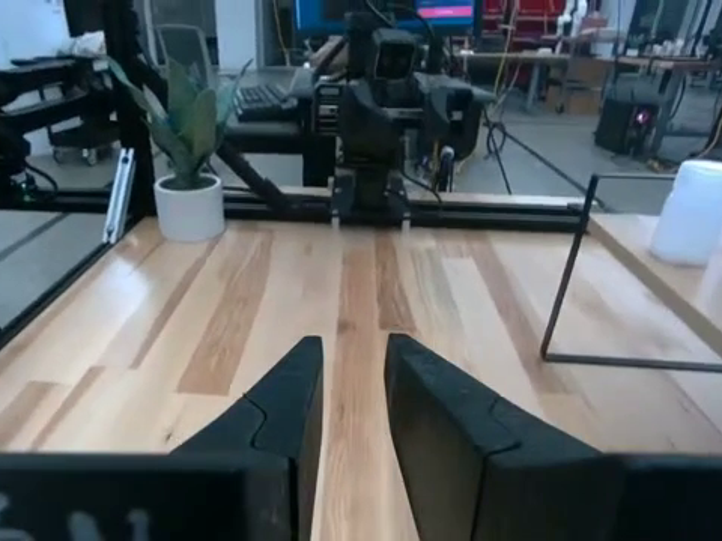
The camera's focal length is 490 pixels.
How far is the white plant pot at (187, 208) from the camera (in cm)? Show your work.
Real span ≈ 9.7 cm
Edges: (157, 210), (222, 205)
Span in pixels = √((222 - 157)² + (210 - 205)²) = 65 px
Depth = focal length · real span / span in pixels = 490 · 9.7 / 65 = 73.1 cm
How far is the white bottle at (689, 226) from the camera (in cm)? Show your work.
Real span ≈ 6.5 cm
Edges: (675, 264), (715, 163)
Span in pixels = √((715 - 675)² + (264 - 163)²) = 109 px
Depth = focal length · real span / span in pixels = 490 · 6.5 / 109 = 29.2 cm
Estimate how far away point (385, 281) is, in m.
0.573
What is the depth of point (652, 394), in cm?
40.2
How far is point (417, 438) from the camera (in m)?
0.087
